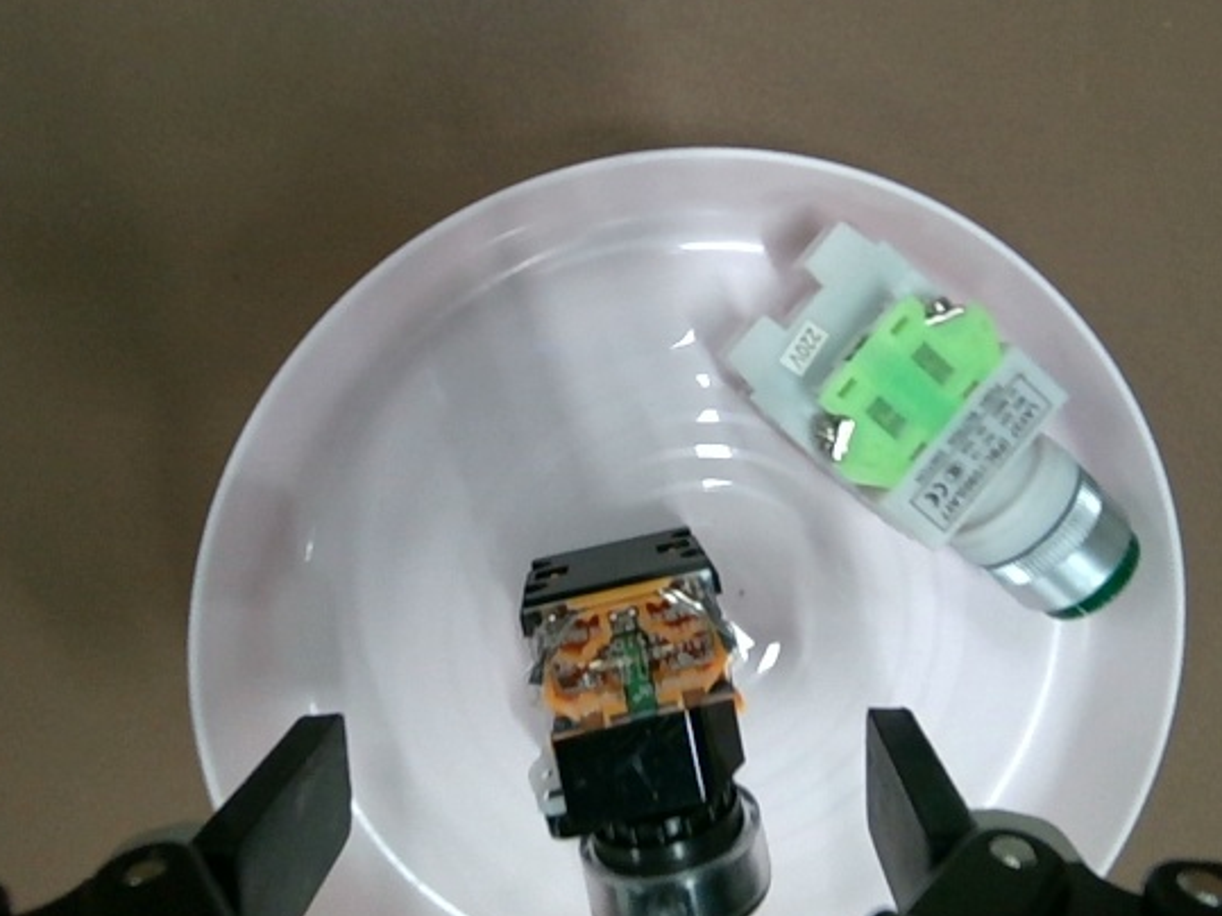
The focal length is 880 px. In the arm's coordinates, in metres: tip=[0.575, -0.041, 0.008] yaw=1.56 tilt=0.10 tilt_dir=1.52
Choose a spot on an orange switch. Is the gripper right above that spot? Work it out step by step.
Orange switch: at (626, 706)
Going straight down, the gripper lands at: (607, 726)
Gap right in the image ≈ 0.003 m
Gap up in the image ≈ 0.011 m
Image right, in the arm's axes = (cos(yaw), sin(yaw)) = (cos(1.56), sin(1.56)) = (0.011, 1.000)
Image up, in the arm's axes = (-sin(yaw), cos(yaw)) = (-1.000, 0.011)
Move = gap right * image right + gap up * image up = 0.003 * (0.011, 1.000) + 0.011 * (-1.000, 0.011) = (-0.011, 0.003) m
New position = tip + move = (0.575, -0.041) + (-0.011, 0.003) = (0.564, -0.038) m
Distance to move = sqrt((-0.011)^2 + 0.003^2) = 0.011 m
Lined up (within 0.02 m)? 0.011 < 0.02, so yes
